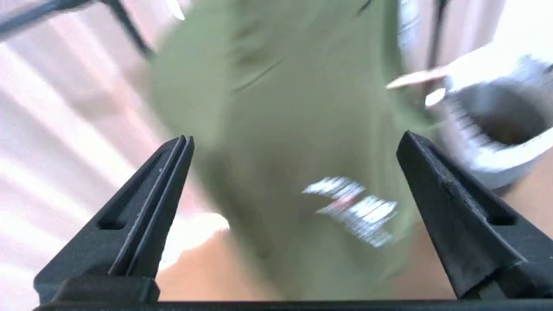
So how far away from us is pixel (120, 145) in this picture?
Close to 91.6 cm.
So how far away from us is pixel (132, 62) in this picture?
Close to 78.0 cm.
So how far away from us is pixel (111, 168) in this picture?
Close to 95.3 cm.
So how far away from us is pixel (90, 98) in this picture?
Close to 78.7 cm.
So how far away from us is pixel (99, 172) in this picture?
Close to 94.2 cm.
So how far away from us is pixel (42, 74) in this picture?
Close to 70.1 cm.
